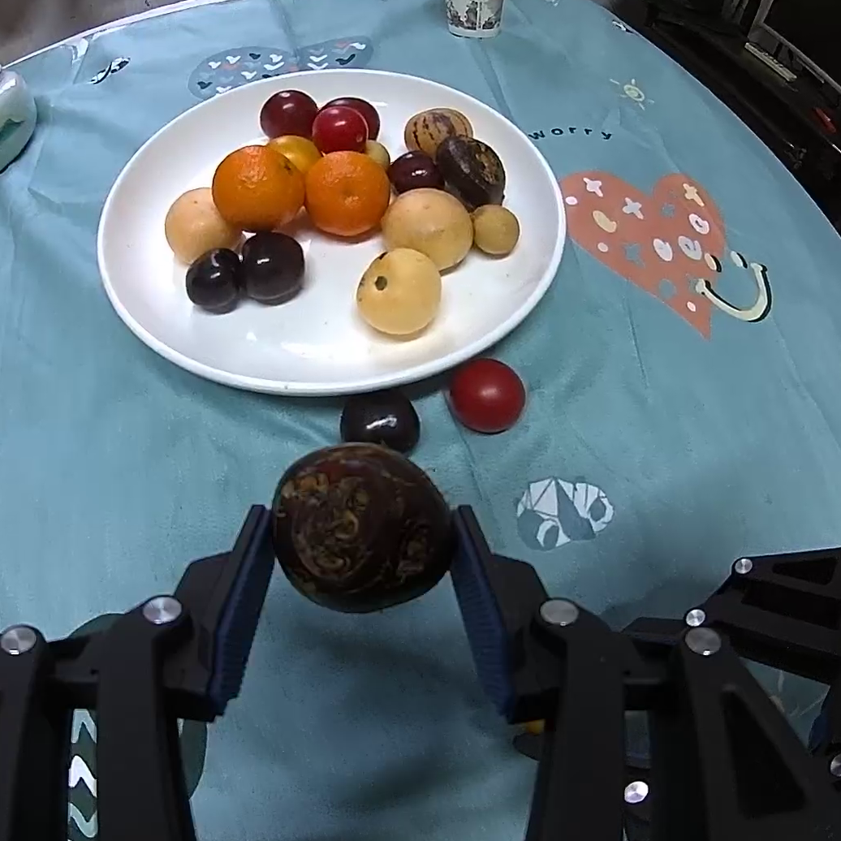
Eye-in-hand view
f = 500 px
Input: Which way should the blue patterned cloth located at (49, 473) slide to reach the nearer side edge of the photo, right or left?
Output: left
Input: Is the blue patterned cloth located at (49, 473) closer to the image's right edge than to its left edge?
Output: no
